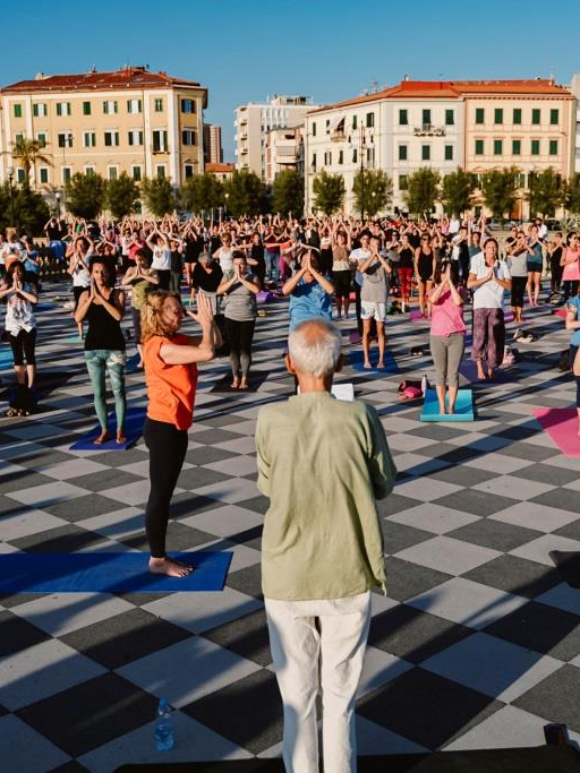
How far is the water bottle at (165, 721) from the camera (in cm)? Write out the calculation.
Edge pixels: (164, 698), (164, 751)
Physical size: about 25.0 cm
Size in the image = 751 - 698 = 53 px
Focal length: about 840 px
Distance = focal length * physical size / size in the image = 840 * 25.0 / 53 = 396.2 cm
